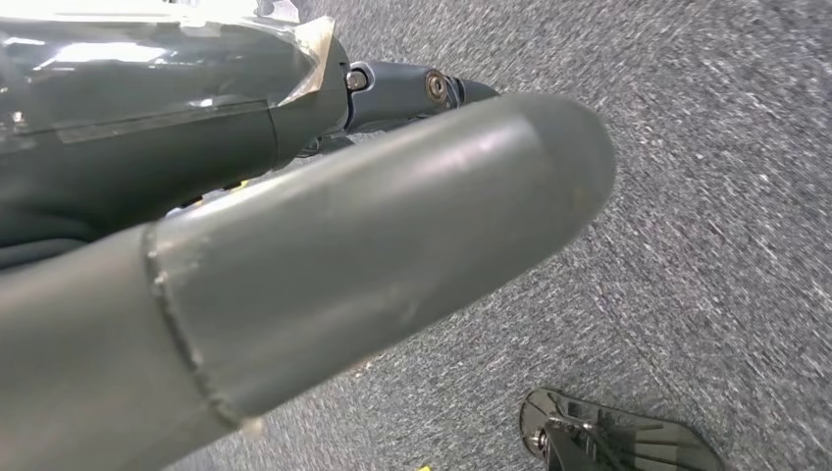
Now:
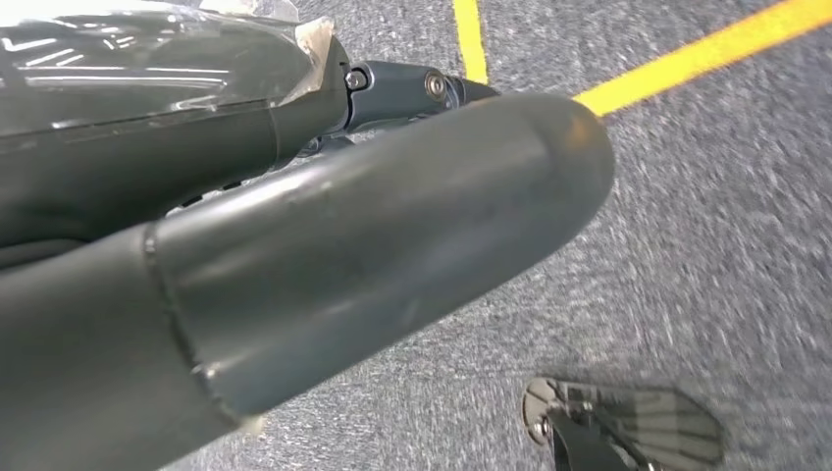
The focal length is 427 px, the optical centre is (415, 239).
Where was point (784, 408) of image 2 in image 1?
[789, 456]
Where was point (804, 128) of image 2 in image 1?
out of view
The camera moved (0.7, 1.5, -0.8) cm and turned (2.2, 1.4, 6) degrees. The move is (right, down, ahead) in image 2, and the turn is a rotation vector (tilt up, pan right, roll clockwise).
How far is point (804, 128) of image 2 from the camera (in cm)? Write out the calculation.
In image 1: out of view, so can't triangulate
Depth ≈ 34.6 cm
